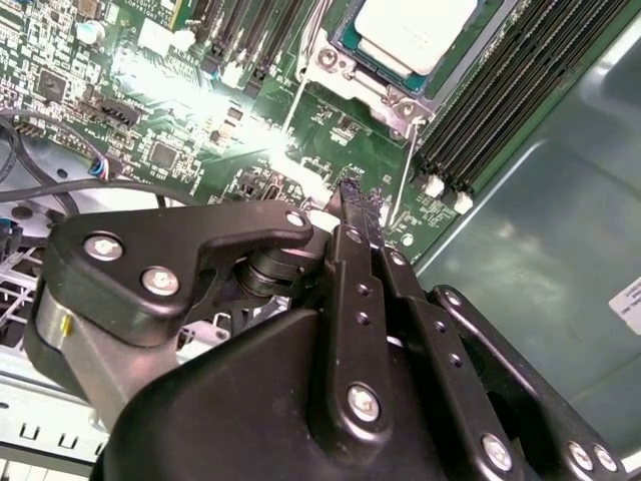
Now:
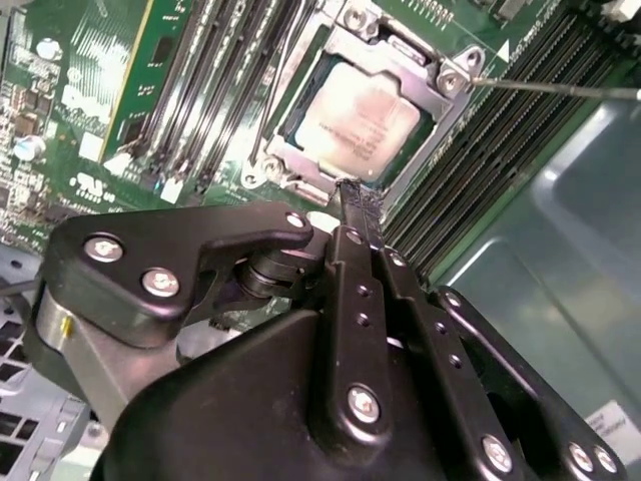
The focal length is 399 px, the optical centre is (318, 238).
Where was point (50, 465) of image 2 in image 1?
hidden
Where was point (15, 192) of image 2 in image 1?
[71, 85]
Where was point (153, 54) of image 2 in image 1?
out of view
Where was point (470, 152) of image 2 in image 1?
[520, 49]
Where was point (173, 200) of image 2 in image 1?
[234, 85]
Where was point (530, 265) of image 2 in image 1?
[581, 155]
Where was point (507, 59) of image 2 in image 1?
out of view
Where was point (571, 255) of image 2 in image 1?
[626, 135]
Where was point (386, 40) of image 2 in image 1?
out of view
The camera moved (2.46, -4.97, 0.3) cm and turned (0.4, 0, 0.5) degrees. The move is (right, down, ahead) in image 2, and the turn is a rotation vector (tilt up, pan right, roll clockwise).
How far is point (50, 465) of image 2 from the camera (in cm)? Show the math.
Same point in image 1: hidden, so can't triangulate
Depth by eye ≈ 19.3 cm
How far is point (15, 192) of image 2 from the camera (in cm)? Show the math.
Same point in image 1: (71, 85)
Lens distortion: small
With the camera's turn undone = (71, 85) rotated by (-0.4, 0, -0.5) degrees = (70, 90)
Disparity in y = 90 − 192 = -102 px
Pixels from centre = 90 − 238 = -148 px
Depth = (focal length × move down − pixels from centre × move ahead) ÷ disparity = (399 × (-4.97) − (-148) × 0.3) ÷ (-102) = (-1983.03 − (-44.4)) ÷ (-102) = -1938.63 ÷ (-102) = 19.0 cm
